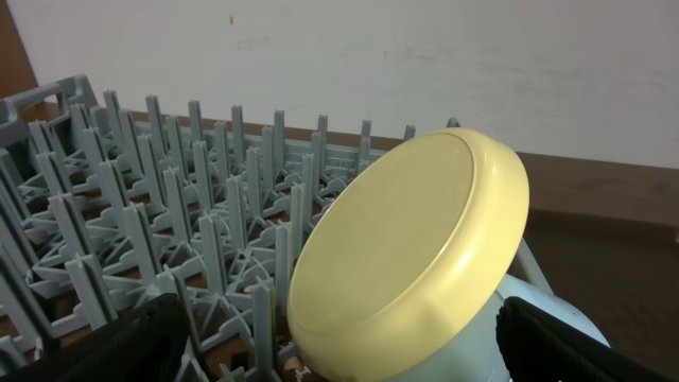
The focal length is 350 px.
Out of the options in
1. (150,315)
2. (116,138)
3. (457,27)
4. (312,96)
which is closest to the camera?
(150,315)

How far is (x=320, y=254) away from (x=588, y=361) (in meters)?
0.187

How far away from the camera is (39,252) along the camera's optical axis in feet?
0.963

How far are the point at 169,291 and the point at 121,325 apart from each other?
0.133m

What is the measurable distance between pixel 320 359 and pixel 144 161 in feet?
0.889

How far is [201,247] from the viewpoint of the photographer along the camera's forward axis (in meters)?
0.318

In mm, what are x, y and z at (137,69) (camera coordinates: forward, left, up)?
(573, 344, 205)

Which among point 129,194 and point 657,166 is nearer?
point 129,194

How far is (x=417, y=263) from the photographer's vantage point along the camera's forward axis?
15.7 centimetres

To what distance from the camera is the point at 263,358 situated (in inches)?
8.71

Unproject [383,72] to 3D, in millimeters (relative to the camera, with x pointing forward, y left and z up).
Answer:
(556, -66, 192)

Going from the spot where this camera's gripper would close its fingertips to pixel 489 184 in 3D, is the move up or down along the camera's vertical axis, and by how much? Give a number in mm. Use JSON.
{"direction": "up", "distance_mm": 37}

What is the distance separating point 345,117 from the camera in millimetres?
596

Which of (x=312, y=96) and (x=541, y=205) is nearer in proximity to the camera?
(x=541, y=205)

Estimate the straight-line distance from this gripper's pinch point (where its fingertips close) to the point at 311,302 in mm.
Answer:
116

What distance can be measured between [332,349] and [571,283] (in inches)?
11.35

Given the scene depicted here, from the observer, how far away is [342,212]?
26.2 centimetres

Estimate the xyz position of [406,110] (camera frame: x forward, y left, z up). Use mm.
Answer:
(585, -109, 137)

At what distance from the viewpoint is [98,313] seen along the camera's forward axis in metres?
0.208

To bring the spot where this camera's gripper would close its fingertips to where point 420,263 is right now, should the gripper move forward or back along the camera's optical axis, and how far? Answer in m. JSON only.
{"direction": "forward", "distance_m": 0.060}

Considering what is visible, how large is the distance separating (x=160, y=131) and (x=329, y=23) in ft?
0.952

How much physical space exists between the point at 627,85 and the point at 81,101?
801 millimetres

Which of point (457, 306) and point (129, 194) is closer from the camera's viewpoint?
point (457, 306)

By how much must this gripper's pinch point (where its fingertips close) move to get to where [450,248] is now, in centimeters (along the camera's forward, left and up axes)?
(5.4, -4.8, 0.9)

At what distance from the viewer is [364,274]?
183 mm

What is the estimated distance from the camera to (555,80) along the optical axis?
548 millimetres

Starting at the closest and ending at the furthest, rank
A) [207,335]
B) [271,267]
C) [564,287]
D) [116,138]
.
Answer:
[207,335] < [271,267] < [564,287] < [116,138]
